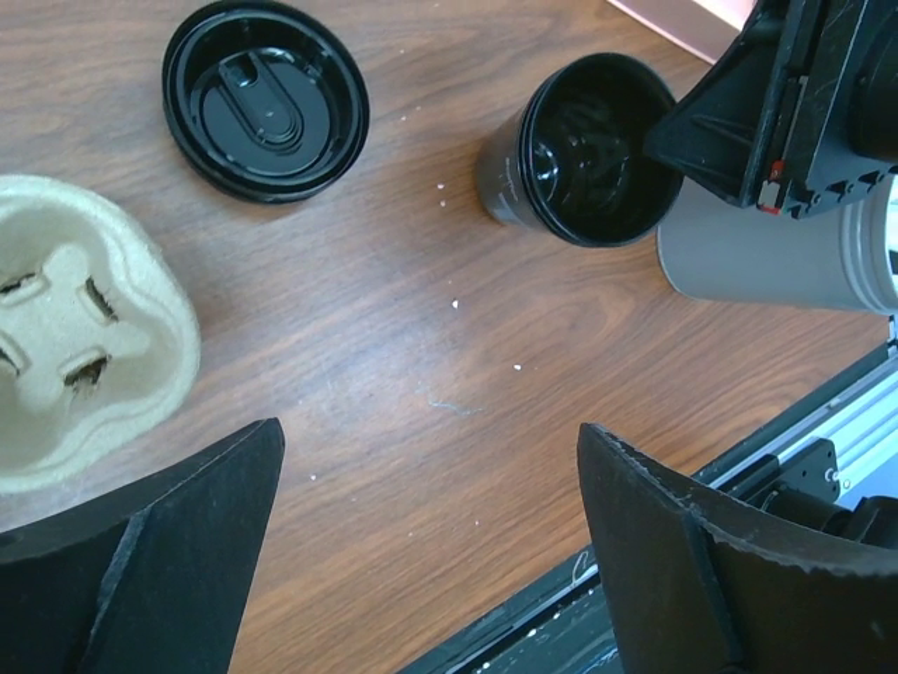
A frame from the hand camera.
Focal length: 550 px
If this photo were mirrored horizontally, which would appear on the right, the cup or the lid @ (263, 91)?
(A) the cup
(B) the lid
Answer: (B) the lid
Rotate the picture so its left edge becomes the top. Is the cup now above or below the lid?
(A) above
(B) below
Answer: (B) below
